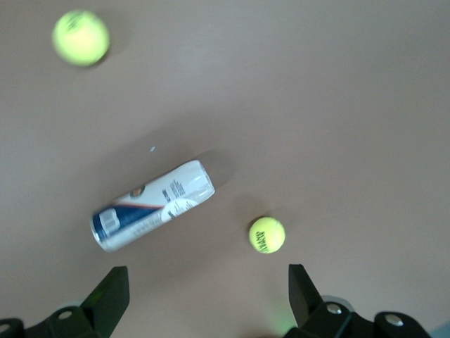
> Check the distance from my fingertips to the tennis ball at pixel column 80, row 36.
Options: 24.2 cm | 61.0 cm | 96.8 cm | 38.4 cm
38.4 cm
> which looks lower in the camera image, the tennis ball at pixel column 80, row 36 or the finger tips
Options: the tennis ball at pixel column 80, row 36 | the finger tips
the finger tips
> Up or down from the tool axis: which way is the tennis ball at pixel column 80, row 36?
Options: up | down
up
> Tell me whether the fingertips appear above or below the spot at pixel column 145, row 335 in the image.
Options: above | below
above
